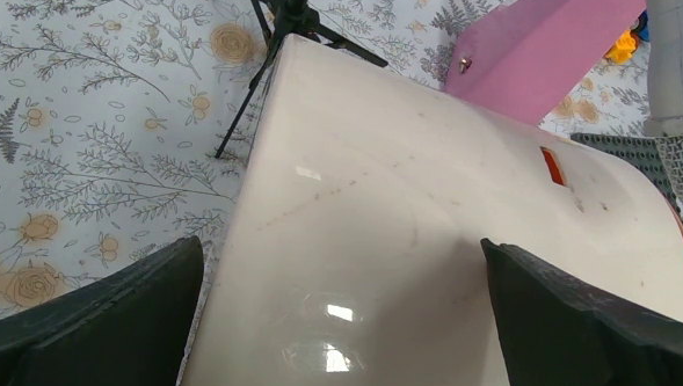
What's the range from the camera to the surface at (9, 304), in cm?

31.7 centimetres.

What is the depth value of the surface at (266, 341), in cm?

12.0 centimetres.

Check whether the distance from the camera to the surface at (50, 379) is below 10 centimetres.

Yes.

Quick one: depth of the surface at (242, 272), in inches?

4.8 inches.

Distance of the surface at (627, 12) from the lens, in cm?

36.6 centimetres.

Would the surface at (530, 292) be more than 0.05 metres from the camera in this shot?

Yes.

